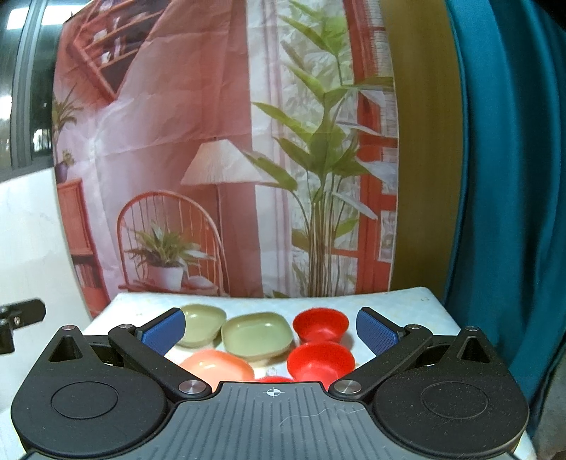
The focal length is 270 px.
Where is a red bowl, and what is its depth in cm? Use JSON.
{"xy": [315, 325], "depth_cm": 57.2}
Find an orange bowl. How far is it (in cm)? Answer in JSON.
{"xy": [215, 366], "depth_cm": 47.1}
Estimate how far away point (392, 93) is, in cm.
56.0
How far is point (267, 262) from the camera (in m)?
0.789
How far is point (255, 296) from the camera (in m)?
0.838
